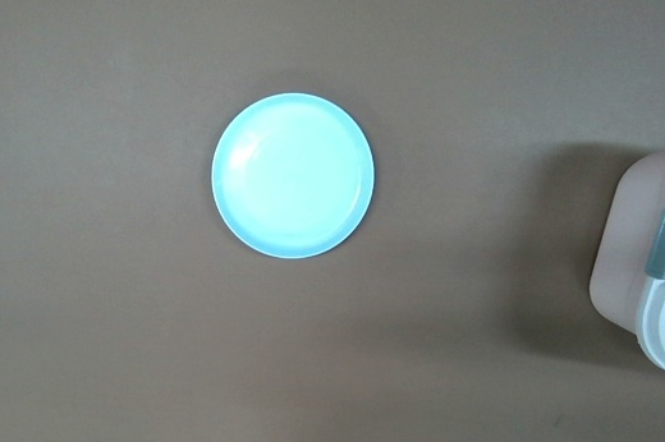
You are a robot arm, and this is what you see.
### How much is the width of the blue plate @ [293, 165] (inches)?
7.3 inches.

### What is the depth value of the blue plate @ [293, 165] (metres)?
0.571 metres.

